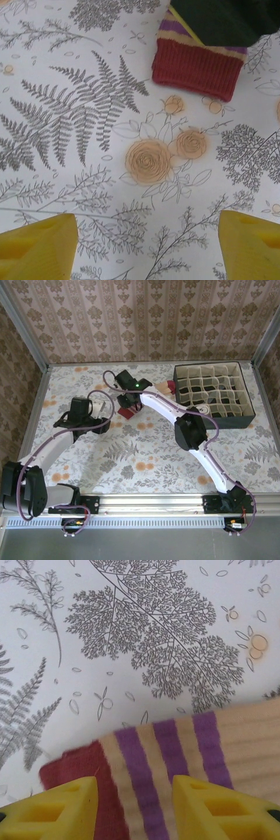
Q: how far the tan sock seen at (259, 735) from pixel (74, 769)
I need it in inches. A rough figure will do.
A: 4
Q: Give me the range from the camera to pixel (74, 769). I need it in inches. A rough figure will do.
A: 5
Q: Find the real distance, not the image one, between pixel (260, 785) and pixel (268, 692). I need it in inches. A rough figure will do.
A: 2
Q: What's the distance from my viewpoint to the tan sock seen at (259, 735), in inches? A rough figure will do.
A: 5
